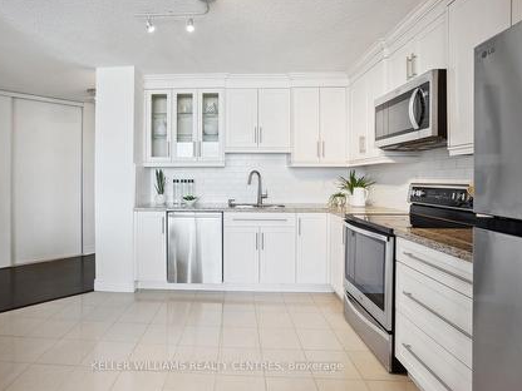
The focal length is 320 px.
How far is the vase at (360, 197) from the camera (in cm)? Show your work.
Edges: (359, 187), (359, 207)
True size ≈ 22.2 cm
Apparent size = 207 - 187 = 20 px
Distance = focal length * true size / apparent size = 320 * 22.2 / 20 = 355.2 cm
